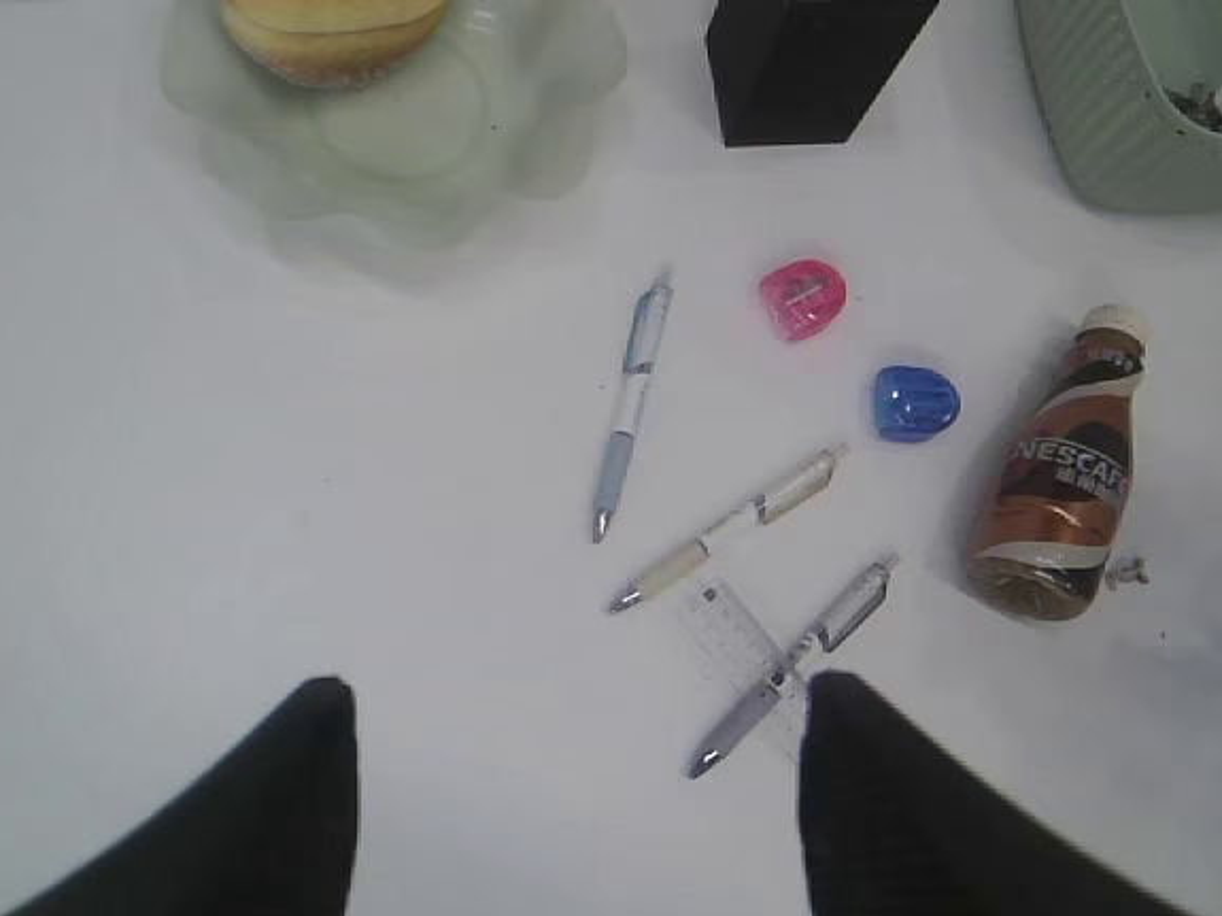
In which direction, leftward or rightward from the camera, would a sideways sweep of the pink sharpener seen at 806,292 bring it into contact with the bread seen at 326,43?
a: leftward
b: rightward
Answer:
a: leftward
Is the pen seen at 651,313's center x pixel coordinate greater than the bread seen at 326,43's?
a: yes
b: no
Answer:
a: yes
